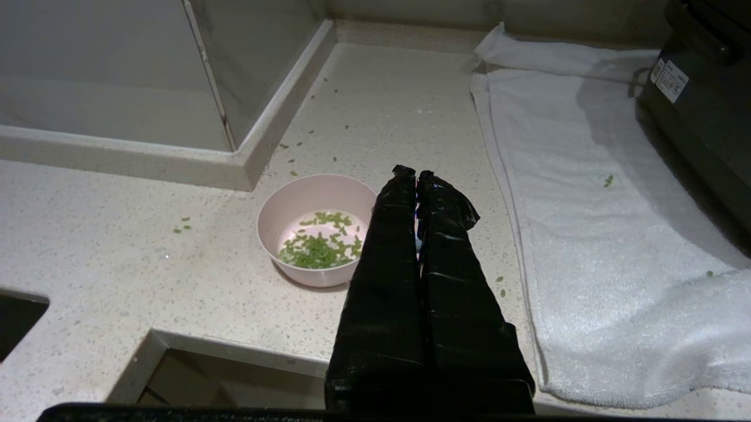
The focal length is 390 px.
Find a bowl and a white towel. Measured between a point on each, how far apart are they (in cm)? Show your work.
Bowl: pixel (321, 192), depth ≈ 40.5 cm
White towel: pixel (642, 317), depth ≈ 33.3 cm
Gap in the image plane ≈ 31.1 cm
Depth gap = 40.5 - 33.3 = 7.2 cm
Straight-line distance = √(gap in the image plane² + depth gap²) = √(31.1² + 7.2²) = 31.9 cm
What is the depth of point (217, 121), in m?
0.40
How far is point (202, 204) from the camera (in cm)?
42.9
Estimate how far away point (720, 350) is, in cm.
31.2
